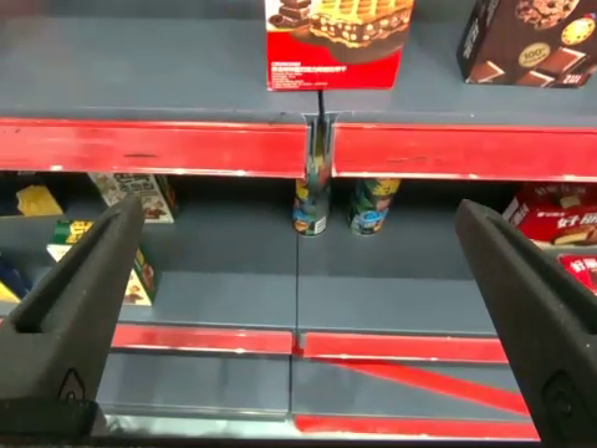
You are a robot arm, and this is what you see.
**Question:** At what distance from the camera does the red edge strip located at column 101, row 142 appear (centimeters)?
**Answer:** 30.2 cm

**Question:** At what distance from the camera does the surface at column 582, row 383 appear (centimeters)?
**Answer:** 7.8 cm

**Question:** At what distance from the camera does the surface at column 560, row 296 appear (centimeters)?
**Answer:** 9.3 cm

